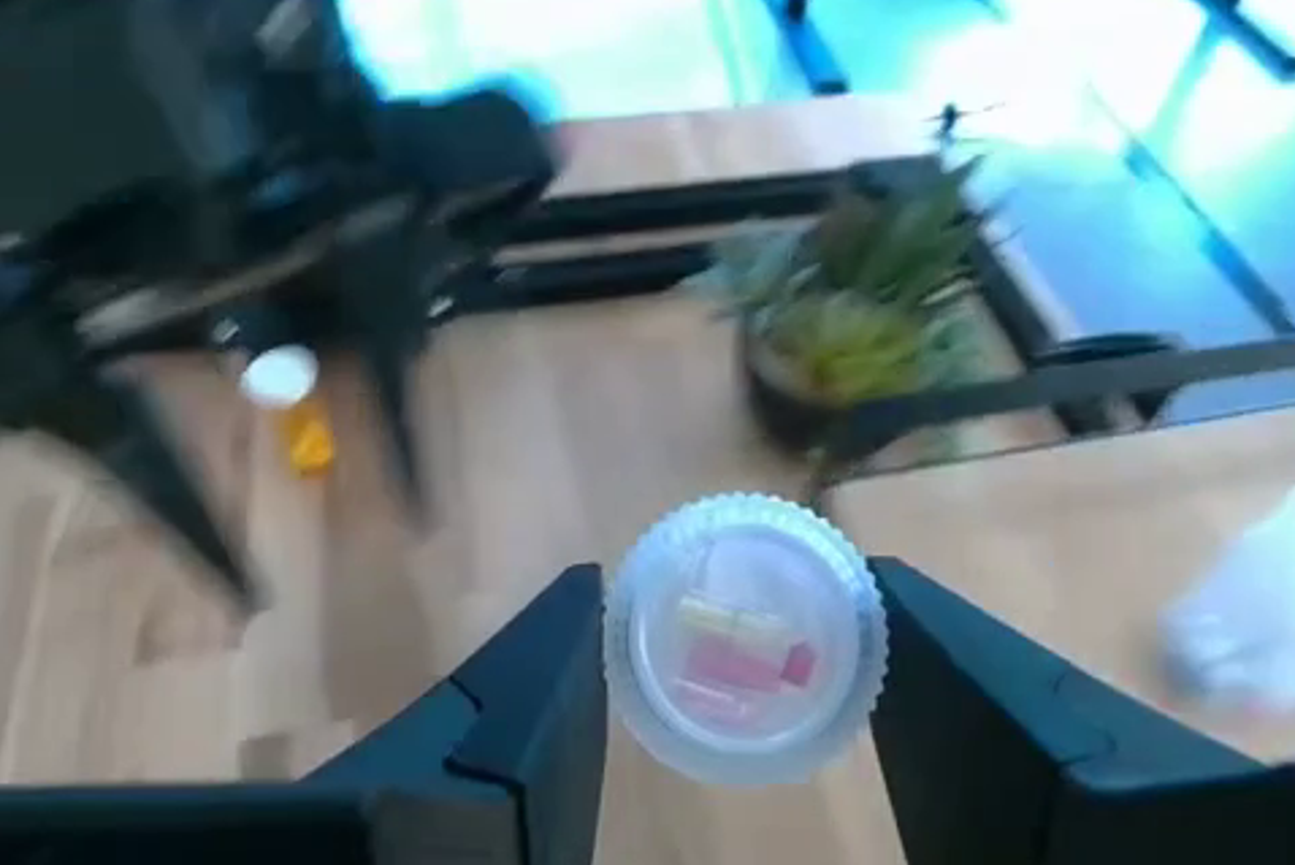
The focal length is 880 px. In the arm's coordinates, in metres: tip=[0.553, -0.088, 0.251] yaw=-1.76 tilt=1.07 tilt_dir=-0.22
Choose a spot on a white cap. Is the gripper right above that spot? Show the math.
White cap: pixel (280, 375)
Going straight down, the gripper lands at: (739, 597)
Error right in the picture ≈ -0.169 m
Error up in the picture ≈ 0.223 m
Picture right, in the arm's axes = (cos(yaw), sin(yaw)) = (cos(-1.76), sin(-1.76)) = (-0.188, -0.982)
Picture up, in the arm's axes = (-sin(yaw), cos(yaw)) = (0.982, -0.188)
Move = error right * picture right + error up * picture up = -0.169 * (-0.188, -0.982) + 0.223 * (0.982, -0.188) = (0.251, 0.124) m
Target = tip + move = (0.553, -0.088) + (0.251, 0.124) = (0.804, 0.036) m
Length of the move = sqrt(0.251^2 + 0.124^2) = 0.280 m
Lined up (within 0.02 m)? 0.280 >= 0.02, so no
